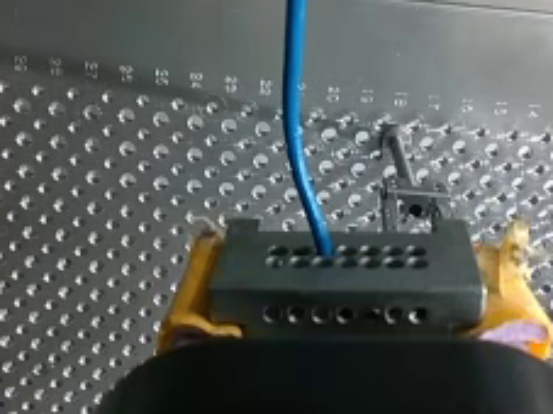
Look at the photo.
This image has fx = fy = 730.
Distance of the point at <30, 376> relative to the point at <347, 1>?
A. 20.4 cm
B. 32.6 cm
B
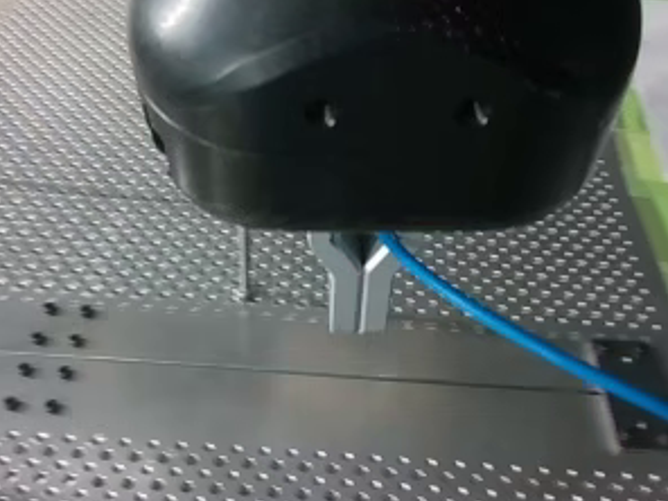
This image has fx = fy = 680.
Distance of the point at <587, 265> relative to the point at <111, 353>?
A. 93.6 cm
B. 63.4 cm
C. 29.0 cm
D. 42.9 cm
D
